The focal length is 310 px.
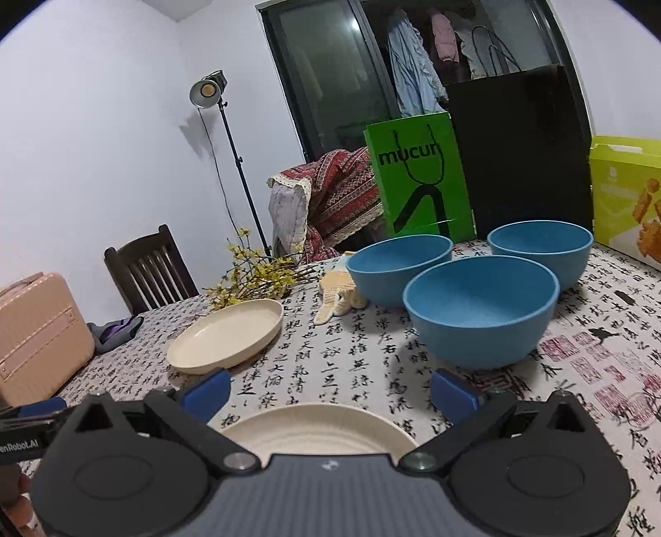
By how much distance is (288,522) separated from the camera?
39 mm

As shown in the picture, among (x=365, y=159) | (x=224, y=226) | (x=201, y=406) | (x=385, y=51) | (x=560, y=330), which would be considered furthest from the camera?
(x=385, y=51)

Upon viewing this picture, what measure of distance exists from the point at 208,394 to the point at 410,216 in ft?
1.851

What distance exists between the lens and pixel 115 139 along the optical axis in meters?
0.946

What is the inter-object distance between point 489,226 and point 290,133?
1671 mm

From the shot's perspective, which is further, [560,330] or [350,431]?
[560,330]

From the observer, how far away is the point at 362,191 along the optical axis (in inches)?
43.81

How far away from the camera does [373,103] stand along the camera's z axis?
1.799 m

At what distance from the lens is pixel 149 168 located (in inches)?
46.76

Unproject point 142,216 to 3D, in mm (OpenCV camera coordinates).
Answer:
(-818, -357, 1115)

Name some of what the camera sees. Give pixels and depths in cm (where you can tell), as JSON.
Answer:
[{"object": "yellow-green box", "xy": [624, 198]}, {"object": "green bag", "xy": [419, 178], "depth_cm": 55.4}, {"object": "black bag", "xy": [521, 149], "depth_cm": 44.0}]

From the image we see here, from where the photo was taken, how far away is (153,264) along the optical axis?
1.109 meters

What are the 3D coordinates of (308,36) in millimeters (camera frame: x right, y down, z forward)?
(-159, -1856, 1584)

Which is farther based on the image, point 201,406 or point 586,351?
point 586,351

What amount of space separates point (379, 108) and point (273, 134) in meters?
0.746

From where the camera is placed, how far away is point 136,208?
42.59 inches

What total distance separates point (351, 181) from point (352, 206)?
9.9 cm

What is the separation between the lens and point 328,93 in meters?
1.778
